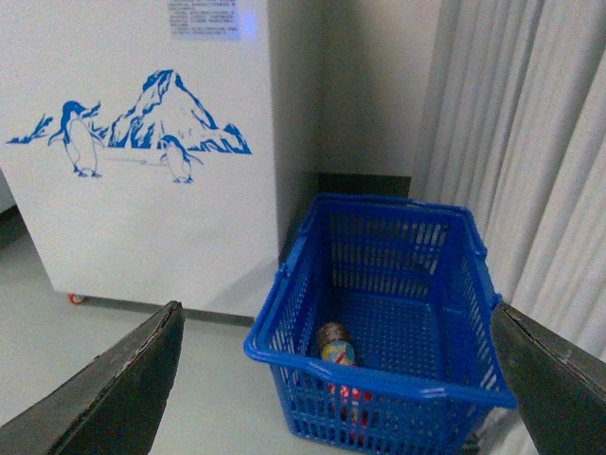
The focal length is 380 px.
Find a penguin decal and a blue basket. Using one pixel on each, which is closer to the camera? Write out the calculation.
Penguin decal: at (177, 156), depth ≈ 58.4 cm
Blue basket: at (388, 267), depth ≈ 84.9 cm
Depths: 58.4 < 84.9
Answer: penguin decal
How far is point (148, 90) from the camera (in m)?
0.532
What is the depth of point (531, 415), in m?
0.085
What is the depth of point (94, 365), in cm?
7.3
